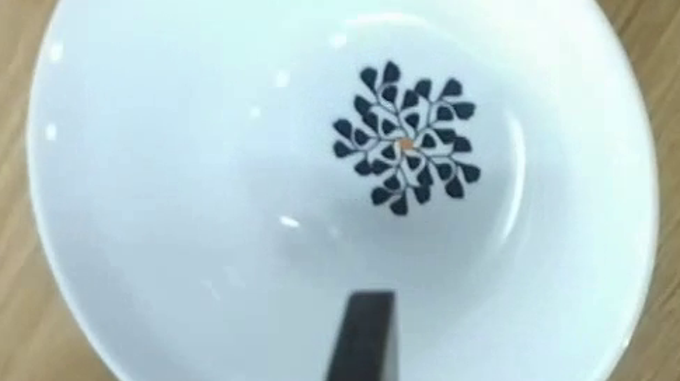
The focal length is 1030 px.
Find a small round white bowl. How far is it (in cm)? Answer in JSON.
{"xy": [335, 109], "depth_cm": 27.6}
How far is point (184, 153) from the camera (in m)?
0.26
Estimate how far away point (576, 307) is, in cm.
24.0
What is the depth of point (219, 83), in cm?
26.2
